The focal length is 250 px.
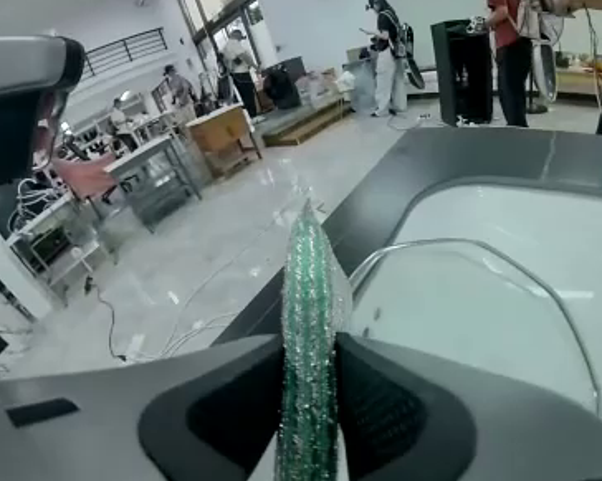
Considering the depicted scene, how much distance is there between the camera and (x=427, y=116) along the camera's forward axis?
8.722 ft

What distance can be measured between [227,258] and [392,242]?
164.0 cm

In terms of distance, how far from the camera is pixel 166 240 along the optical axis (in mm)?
2251

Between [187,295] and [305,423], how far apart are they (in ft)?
5.570

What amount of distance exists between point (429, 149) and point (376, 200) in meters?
0.151

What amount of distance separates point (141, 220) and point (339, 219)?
2.838 m

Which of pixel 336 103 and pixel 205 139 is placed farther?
pixel 336 103

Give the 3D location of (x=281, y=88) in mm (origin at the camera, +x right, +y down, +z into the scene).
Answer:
(-381, -2745, 4044)

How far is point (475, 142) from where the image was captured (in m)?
0.311

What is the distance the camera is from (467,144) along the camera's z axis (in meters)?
0.315

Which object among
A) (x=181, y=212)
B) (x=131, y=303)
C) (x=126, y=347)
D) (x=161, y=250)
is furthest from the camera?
(x=181, y=212)

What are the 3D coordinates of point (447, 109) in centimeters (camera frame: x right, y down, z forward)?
(153.3, -135.5, 215.1)

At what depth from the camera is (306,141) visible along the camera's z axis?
3221 mm

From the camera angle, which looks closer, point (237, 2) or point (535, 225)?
point (535, 225)

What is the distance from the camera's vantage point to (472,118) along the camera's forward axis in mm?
2113

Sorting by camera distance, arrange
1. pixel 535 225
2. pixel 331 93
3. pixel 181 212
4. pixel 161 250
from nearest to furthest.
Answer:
pixel 535 225
pixel 161 250
pixel 181 212
pixel 331 93

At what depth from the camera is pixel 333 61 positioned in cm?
380.2

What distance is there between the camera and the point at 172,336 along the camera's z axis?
134.7 cm

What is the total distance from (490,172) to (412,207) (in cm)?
11.6

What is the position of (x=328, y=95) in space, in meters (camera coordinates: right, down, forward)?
(0.451, -2.523, 3.884)

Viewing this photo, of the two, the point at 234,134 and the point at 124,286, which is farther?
the point at 234,134

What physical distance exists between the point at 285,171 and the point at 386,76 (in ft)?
6.291

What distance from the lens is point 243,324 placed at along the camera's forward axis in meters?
0.222
